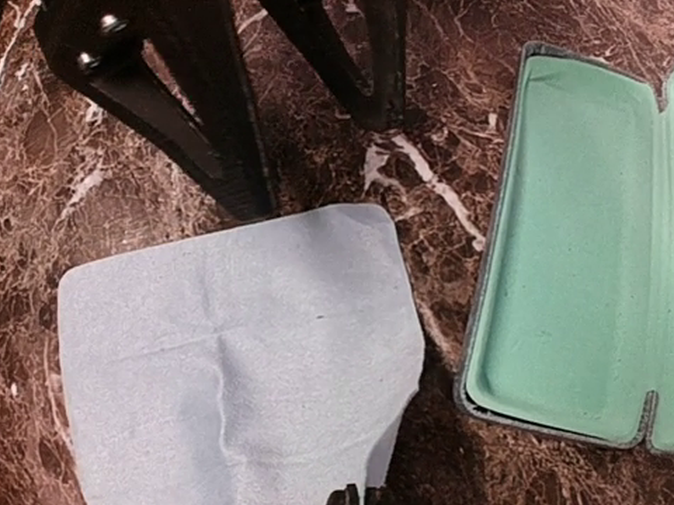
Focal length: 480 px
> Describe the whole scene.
A pale, creased cloth with rounded corners lies on a dark brown surface with white veins. To its right is an open case with a green lining and a grey edge, partly out of view. Black parts with angular openings reach in from the top, and a small dark object is at the bottom edge.
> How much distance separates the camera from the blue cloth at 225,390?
15 centimetres
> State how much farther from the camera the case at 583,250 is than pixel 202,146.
4 centimetres
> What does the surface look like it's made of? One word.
Marble
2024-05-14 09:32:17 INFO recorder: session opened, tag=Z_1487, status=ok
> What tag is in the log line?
The tag in the log line is Z_1487.
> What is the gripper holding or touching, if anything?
Possibly the cloth's lower edge
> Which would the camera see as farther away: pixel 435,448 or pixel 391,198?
pixel 391,198
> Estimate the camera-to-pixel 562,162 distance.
18 centimetres
